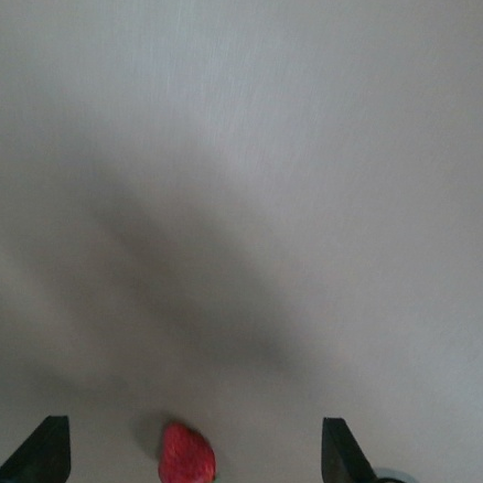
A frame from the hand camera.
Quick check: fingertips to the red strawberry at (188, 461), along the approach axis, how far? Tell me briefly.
The axial distance from the jaws to the red strawberry at (188, 461) is 5.8 cm.

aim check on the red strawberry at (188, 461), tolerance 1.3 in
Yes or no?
No

